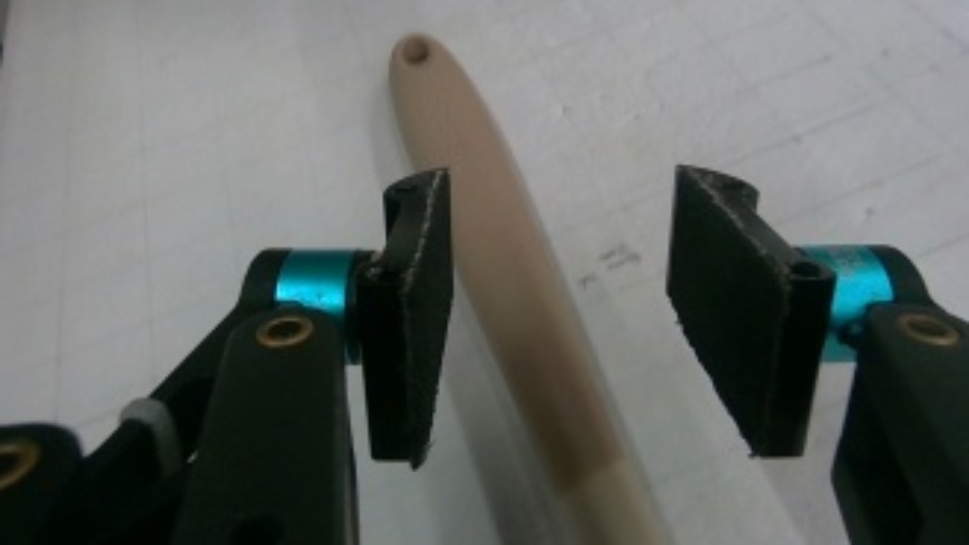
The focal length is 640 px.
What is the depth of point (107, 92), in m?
0.212
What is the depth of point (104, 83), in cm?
21.5
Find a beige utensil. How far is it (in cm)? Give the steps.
Pixel: (505, 260)
Edges: (477, 316), (561, 281)
Size in pixels = √((561 - 477)² + (316 - 281)²) = 91 px
Actual size ≈ 2.0 cm
Distance from the camera = focal length × actual size / size in pixels = 640 × 2.0 / 91 = 14.1 cm
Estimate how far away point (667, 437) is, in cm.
12.7
